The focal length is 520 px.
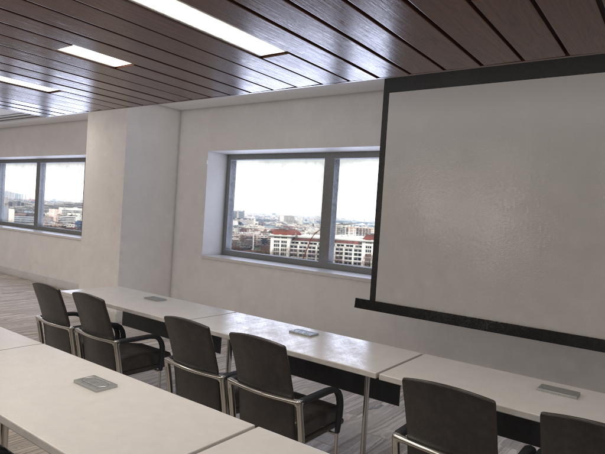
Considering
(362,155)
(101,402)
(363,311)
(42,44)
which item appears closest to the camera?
(101,402)

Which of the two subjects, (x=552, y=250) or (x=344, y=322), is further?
(x=344, y=322)

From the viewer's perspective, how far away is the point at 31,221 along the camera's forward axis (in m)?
10.8

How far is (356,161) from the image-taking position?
20.4ft

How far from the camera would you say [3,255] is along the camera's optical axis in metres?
10.6

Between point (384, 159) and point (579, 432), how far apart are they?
3338 millimetres

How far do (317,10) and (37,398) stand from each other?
6.49ft

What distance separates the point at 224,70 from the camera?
3408mm

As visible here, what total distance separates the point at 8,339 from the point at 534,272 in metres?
3.60

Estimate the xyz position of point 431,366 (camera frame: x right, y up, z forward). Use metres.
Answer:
(0.69, -0.75, 2.83)

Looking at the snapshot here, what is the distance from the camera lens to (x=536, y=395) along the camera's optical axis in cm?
246

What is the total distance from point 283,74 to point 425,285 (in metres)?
2.23

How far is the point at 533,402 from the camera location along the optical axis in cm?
235

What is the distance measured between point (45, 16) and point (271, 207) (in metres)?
4.53

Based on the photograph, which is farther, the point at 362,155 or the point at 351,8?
the point at 362,155

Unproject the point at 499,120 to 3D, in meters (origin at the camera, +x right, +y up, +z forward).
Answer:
(1.59, 0.86, 4.22)

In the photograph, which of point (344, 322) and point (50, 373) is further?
point (344, 322)

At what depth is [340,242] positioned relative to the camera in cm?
635

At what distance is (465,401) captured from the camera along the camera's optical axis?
199cm

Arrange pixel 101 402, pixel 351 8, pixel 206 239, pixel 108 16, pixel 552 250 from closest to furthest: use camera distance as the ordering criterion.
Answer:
pixel 101 402 → pixel 351 8 → pixel 108 16 → pixel 552 250 → pixel 206 239

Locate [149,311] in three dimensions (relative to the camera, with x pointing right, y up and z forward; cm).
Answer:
(-111, -61, 381)

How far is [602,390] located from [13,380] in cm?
430

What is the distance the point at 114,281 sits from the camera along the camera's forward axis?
6863mm
